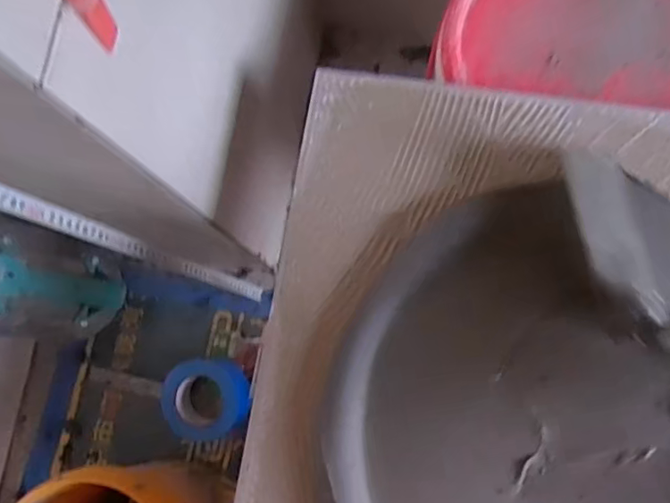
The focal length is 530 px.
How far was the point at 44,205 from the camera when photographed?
569 mm

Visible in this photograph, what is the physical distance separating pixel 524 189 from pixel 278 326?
26.6 centimetres

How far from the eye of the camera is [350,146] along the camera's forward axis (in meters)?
0.559

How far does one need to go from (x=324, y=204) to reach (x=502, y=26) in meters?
0.277

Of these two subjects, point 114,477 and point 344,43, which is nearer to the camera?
point 114,477

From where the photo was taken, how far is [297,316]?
1.698ft

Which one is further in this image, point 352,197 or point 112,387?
point 112,387

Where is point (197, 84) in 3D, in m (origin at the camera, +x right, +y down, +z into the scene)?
(-0.133, -0.162, 0.559)

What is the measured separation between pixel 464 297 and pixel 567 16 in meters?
0.338

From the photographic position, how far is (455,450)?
1.520 ft

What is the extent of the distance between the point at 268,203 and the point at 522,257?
0.404 meters

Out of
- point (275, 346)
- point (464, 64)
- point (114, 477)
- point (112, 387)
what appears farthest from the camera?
point (112, 387)

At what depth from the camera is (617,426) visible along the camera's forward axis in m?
0.437

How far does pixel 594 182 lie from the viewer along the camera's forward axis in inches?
18.47

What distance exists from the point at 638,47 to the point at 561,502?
0.468 m

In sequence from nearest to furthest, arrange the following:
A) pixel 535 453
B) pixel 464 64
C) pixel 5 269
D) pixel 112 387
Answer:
pixel 535 453, pixel 464 64, pixel 5 269, pixel 112 387

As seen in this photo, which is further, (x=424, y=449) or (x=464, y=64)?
(x=464, y=64)

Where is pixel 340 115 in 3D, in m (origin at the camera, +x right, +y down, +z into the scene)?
(0.008, -0.136, 0.564)

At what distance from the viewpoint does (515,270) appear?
47.9 centimetres

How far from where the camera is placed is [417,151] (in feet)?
1.782

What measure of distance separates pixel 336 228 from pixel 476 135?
0.167m

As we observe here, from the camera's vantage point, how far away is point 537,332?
1.542 feet

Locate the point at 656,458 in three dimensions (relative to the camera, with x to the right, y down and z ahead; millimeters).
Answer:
(278, 179, 426)
